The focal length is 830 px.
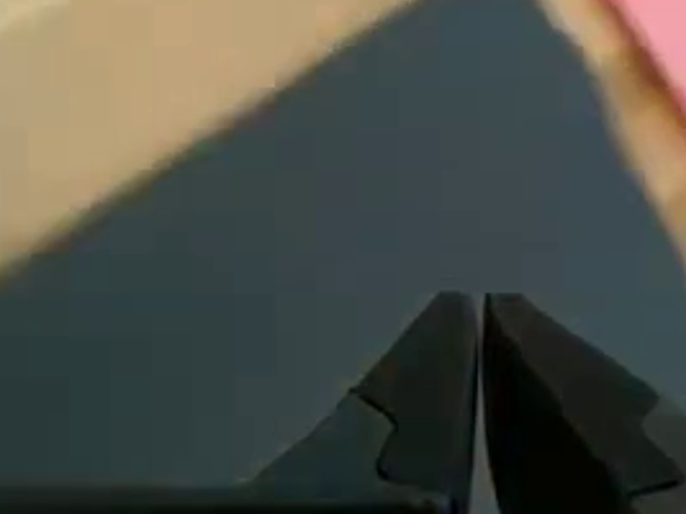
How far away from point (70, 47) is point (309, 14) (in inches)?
2.17

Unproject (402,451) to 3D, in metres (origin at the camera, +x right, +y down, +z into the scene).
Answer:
(0.005, 0.015, 0.064)

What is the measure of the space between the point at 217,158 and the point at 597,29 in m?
0.121

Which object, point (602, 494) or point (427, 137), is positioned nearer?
point (602, 494)

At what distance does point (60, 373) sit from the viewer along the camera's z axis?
17.1 cm

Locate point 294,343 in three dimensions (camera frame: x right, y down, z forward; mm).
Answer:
(-11, 19, 191)

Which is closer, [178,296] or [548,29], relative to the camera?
[178,296]

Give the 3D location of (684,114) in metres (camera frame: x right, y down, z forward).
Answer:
(0.105, -0.044, 0.246)

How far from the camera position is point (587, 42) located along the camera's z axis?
0.231 metres

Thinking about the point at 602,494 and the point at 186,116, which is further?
the point at 186,116

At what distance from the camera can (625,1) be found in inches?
9.25

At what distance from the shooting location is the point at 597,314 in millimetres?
229

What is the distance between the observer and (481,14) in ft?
0.711

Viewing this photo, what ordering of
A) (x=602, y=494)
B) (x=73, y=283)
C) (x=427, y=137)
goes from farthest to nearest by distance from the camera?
1. (x=427, y=137)
2. (x=73, y=283)
3. (x=602, y=494)

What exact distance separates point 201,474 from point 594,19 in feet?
0.533

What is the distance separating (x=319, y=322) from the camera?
0.635ft

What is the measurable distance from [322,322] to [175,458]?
0.043 metres

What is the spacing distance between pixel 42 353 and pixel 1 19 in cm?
6.7

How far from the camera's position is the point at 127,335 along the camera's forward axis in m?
0.176

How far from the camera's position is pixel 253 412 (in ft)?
0.611

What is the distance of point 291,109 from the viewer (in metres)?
0.193

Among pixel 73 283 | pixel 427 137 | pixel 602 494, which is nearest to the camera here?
pixel 602 494

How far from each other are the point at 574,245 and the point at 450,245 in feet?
0.132
